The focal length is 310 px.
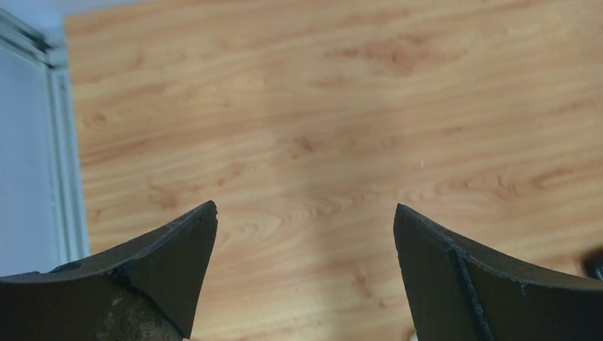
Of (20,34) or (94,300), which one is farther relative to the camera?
(20,34)

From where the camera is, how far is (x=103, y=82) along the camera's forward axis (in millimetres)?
405

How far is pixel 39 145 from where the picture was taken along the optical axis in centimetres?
40.9

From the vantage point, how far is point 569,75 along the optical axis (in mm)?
379

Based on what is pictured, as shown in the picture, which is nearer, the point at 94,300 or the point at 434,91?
the point at 94,300

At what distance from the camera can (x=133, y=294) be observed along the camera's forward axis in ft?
0.252

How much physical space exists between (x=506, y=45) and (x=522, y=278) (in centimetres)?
42.2

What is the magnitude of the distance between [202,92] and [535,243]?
0.447 metres

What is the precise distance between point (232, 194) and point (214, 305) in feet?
0.439

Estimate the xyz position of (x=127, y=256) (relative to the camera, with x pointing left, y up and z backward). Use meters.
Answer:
(0.048, -0.022, -0.082)

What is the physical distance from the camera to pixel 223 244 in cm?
37.4

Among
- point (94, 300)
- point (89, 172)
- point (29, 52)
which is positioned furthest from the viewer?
point (29, 52)

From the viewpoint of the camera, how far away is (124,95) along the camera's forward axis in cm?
40.2

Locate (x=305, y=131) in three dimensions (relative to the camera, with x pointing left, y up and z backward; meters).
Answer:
(0.002, 0.053, -0.386)

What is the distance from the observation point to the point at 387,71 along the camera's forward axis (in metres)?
0.390

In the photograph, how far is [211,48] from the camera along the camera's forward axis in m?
0.404

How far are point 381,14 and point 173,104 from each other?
29.5 cm

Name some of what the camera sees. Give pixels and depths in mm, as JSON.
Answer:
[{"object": "grey side wall", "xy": [28, 177], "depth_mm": 388}]
